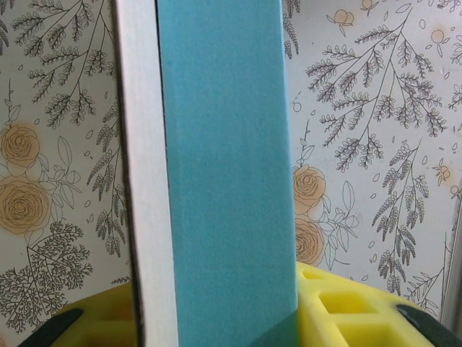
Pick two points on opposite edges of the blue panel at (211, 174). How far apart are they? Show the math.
True size ≈ 2.6 cm
Edge pixels: (168, 177), (291, 169)
Apparent size = sqrt((291 - 168)^2 + (177 - 169)^2) = 123 px
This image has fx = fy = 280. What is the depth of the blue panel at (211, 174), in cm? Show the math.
Distance from the camera = focal length * true size / apparent size = 280 * 2.6 / 123 = 5.9 cm
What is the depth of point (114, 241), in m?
0.20
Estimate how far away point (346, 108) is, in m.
0.20
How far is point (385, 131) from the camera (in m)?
0.20
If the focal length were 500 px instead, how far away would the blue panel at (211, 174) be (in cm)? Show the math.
Distance from the camera = focal length * true size / apparent size = 500 * 2.6 / 123 = 10.6 cm
